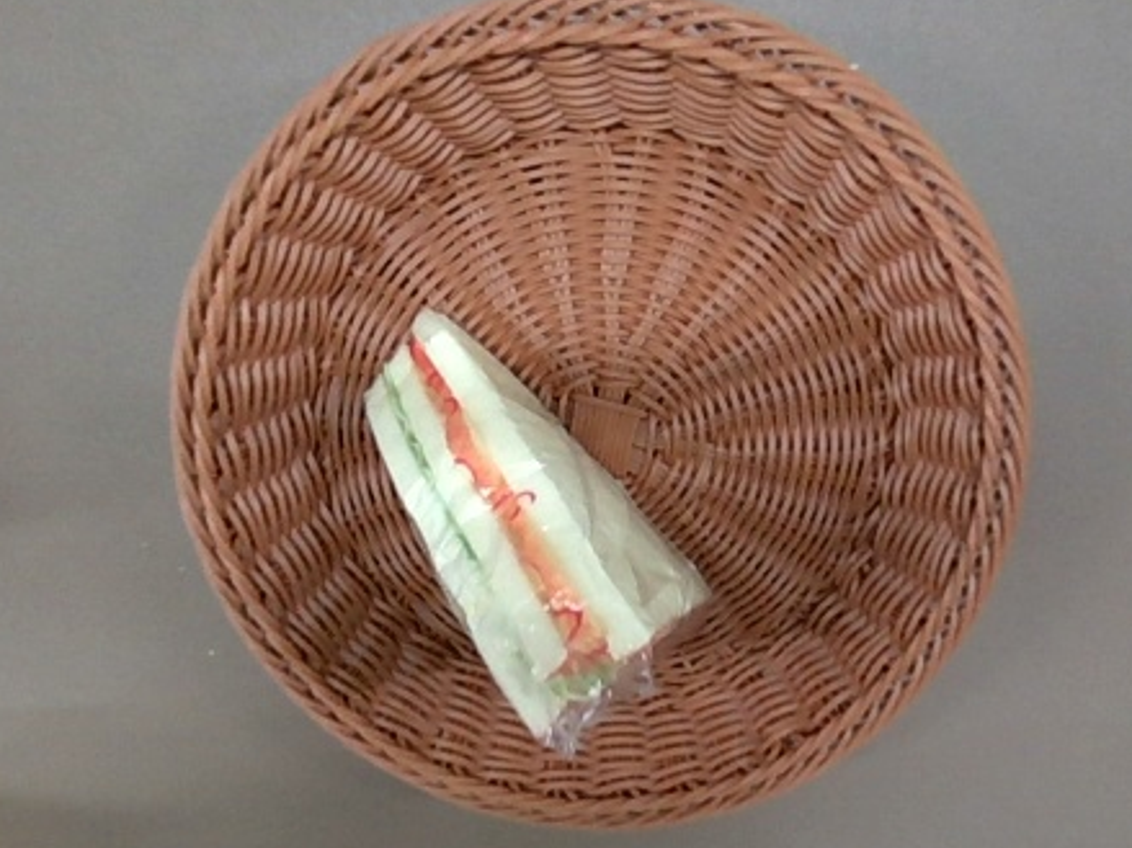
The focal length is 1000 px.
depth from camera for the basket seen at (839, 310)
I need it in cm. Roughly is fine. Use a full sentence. The camera is separated from the basket seen at (839, 310) by 36 cm.
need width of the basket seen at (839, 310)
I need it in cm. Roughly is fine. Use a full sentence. The breadth of the basket seen at (839, 310) is about 29 cm.
